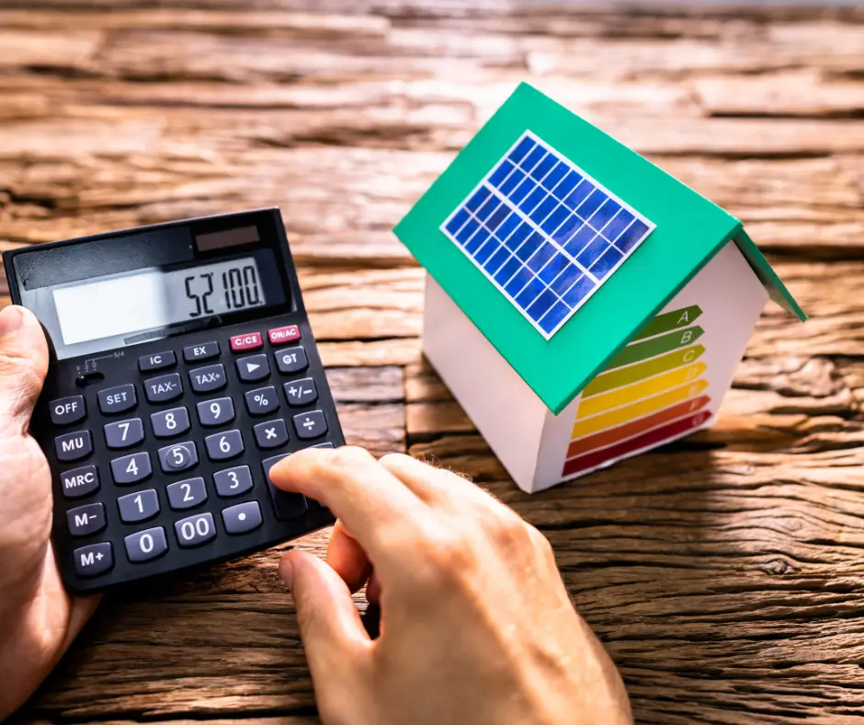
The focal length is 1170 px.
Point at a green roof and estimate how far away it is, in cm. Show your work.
Location: (619, 290)
Opposite edges: (406, 215), (792, 298)
Size in the image = sqrt((792 - 406)^2 + (298 - 215)^2) = 395 px
True size ≈ 14.4 cm
Distance = focal length * true size / size in the image = 1170 * 14.4 / 395 = 42.7 cm
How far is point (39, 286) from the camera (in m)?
0.446
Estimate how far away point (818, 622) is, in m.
0.436
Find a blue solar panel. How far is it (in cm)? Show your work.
Location: (544, 233)
Opposite edges: (474, 189), (610, 275)
Size in the image = sqrt((610 - 474)^2 + (275 - 189)^2) = 161 px
True size ≈ 6.1 cm
Distance = focal length * true size / size in the image = 1170 * 6.1 / 161 = 44.3 cm
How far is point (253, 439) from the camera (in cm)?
44.1
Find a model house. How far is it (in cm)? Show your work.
Location: (581, 293)
Opposite edges: (471, 142), (683, 434)
Size in the image = sqrt((683 - 471)^2 + (434 - 142)^2) = 361 px
True size ≈ 13.8 cm
Distance = focal length * true size / size in the image = 1170 * 13.8 / 361 = 44.7 cm
